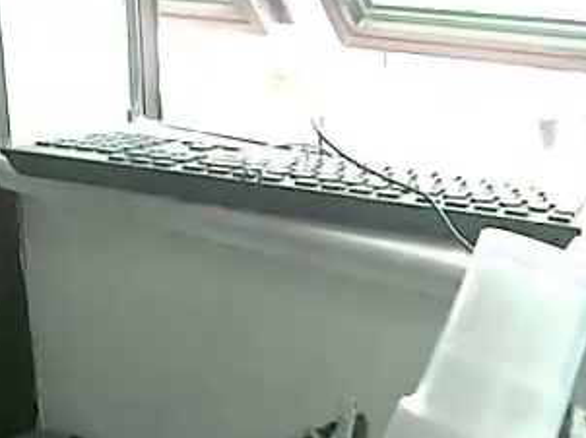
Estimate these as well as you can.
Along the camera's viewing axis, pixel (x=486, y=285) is 12.1 cm out.
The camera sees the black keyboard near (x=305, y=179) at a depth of 60.1 cm.
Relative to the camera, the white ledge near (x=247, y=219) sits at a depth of 61.7 cm.
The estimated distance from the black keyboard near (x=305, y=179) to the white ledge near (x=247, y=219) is 5.1 cm.
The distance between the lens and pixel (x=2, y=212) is 85.3 cm.
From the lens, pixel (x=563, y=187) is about 59.6 cm away.
